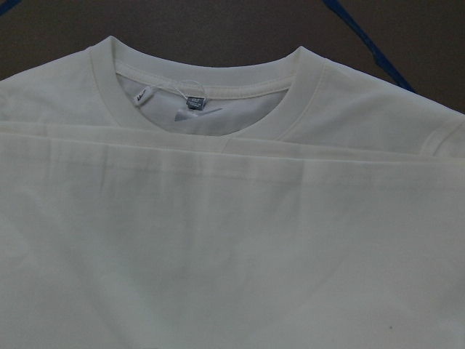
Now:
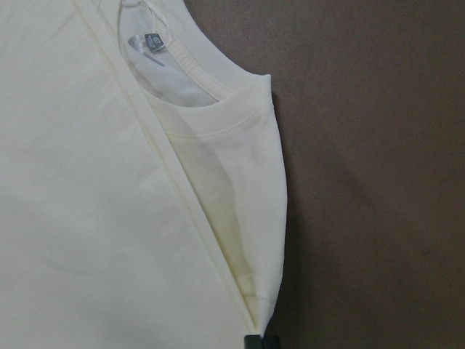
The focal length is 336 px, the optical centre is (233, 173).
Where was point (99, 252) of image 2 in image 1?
out of view
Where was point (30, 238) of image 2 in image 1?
out of view
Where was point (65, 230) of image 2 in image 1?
out of view
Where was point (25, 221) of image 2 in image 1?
out of view
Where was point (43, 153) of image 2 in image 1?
out of view
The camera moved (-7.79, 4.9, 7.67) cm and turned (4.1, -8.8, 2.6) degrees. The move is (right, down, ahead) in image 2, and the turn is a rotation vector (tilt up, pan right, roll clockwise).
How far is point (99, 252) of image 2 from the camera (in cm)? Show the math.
Match in image 1: out of view, so can't triangulate
Depth by eye ≈ 23.8 cm
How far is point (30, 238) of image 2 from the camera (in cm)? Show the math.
Match in image 1: out of view, so can't triangulate
Depth by eye ≈ 25.7 cm
